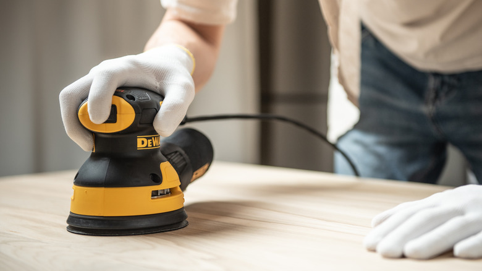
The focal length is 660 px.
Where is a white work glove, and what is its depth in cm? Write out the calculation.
Location: (132, 73)
Opposite edges: (60, 111), (193, 70)
Apparent span = √((193 − 60)² + (111 − 70)²) = 139 px
Real span ≈ 14.5 cm
Distance = focal length × real span / apparent span = 660 × 14.5 / 139 = 68.8 cm
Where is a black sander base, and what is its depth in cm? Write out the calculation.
Location: (127, 223)
Opposite edges: (67, 227), (186, 221)
Apparent span = √((186 − 67)² + (227 − 221)²) = 119 px
Real span ≈ 12.5 cm
Distance = focal length × real span / apparent span = 660 × 12.5 / 119 = 69.3 cm
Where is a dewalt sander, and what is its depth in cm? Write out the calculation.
Location: (135, 170)
Opposite edges: (104, 234), (162, 97)
Apparent span = √((162 − 104)² + (234 − 97)²) = 149 px
Real span ≈ 15.5 cm
Distance = focal length × real span / apparent span = 660 × 15.5 / 149 = 68.7 cm
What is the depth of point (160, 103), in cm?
69.4
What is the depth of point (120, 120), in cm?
66.5
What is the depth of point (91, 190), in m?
0.679
